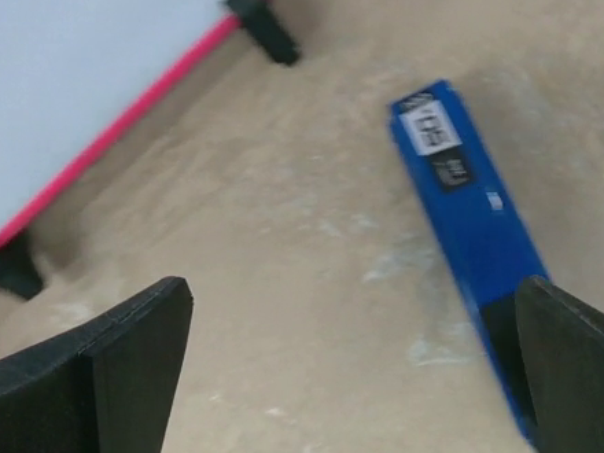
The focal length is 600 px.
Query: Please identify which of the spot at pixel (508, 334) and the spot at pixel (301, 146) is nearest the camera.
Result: The spot at pixel (508, 334).
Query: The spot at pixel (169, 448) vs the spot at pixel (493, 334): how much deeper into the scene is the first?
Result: About 86 mm.
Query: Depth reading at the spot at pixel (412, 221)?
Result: About 245 mm.
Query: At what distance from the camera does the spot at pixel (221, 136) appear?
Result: About 270 mm.
